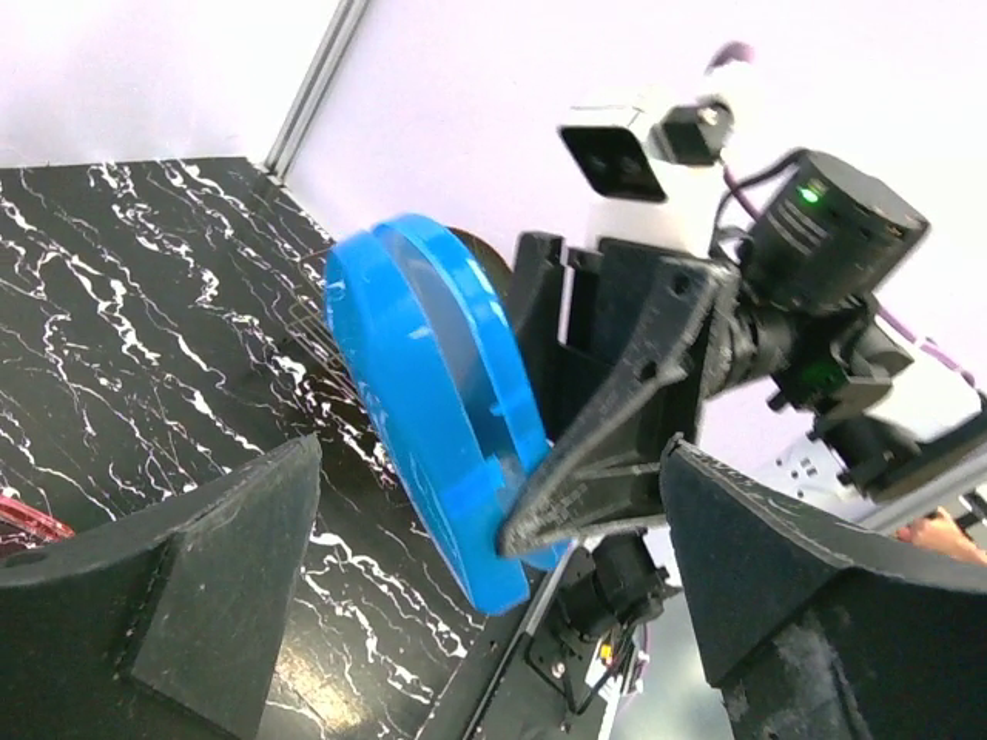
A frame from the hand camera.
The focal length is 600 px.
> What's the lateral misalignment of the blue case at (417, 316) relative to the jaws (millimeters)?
It's 20 mm to the left.
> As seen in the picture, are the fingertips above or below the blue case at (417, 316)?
In the picture, the fingertips are below the blue case at (417, 316).
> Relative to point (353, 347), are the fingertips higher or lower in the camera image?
The fingertips are lower in the camera image.
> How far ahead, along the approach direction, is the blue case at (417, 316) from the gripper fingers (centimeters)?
4.0 cm along the approach axis.
